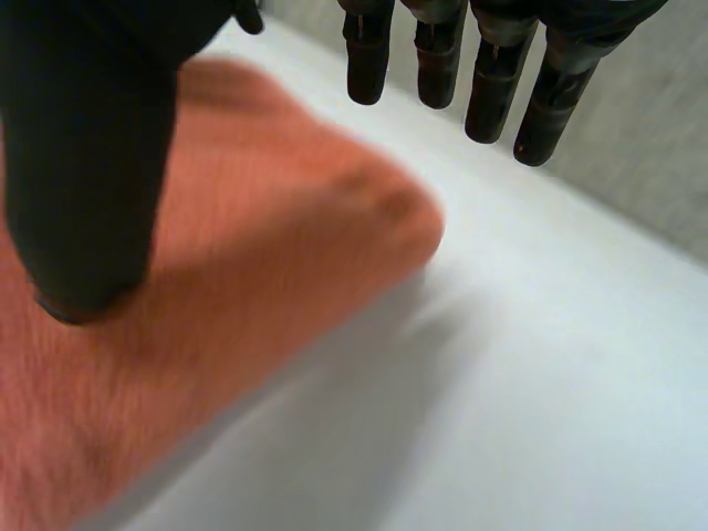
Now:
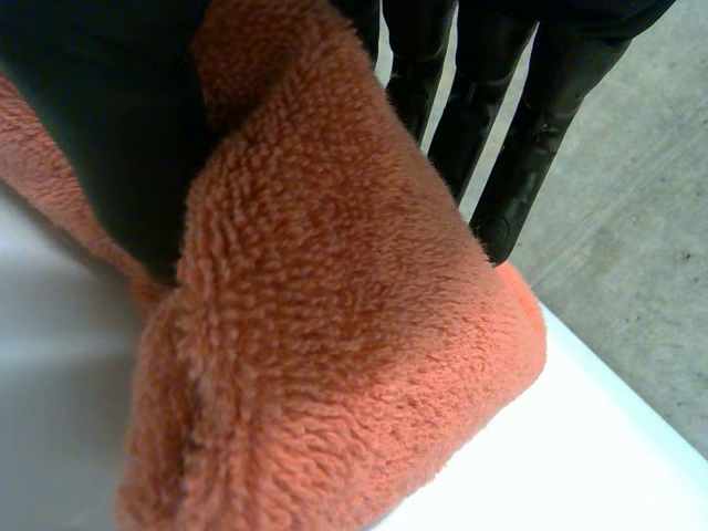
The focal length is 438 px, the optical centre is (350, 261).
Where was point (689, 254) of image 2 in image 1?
[666, 79]
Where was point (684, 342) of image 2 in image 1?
[676, 168]
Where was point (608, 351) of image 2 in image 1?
[605, 197]
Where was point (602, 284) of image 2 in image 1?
[587, 134]
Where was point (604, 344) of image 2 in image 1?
[600, 192]
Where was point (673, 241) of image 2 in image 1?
[650, 68]
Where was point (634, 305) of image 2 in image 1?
[622, 146]
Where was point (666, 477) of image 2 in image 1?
[633, 300]
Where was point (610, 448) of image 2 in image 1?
[565, 290]
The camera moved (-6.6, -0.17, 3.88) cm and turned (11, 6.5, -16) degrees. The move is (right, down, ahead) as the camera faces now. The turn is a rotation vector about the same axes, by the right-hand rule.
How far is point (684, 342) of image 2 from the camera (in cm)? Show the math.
Match in image 1: (676, 168)
Lens distortion: small
Without the rotation = (676, 168) rotated by (-11, -6.5, 16) degrees = (605, 335)
Parallax in x = 605 - 684 = -79 px
Pixels from centre = 605 - 350 = 255 px
Depth = (focal length * move right - pixels from centre * move ahead) / parallax = (438 * (-6.6) - 255 * 3.88) / (-79) = (-2890.8 - 989.4) / (-79) = -3880.2 / (-79) = 49.1 cm
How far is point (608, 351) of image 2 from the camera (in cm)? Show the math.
Match in image 1: (605, 197)
Lens distortion: small
Without the rotation = (605, 197) rotated by (-11, -6.5, 16) degrees = (540, 344)
Parallax in x = 540 - 608 = -68 px
Pixels from centre = 540 - 350 = 190 px
Depth = (focal length * move right - pixels from centre * move ahead) / parallax = (438 * (-6.6) - 190 * 3.88) / (-68) = (-2890.8 - 737.2) / (-68) = -3628 / (-68) = 53.4 cm
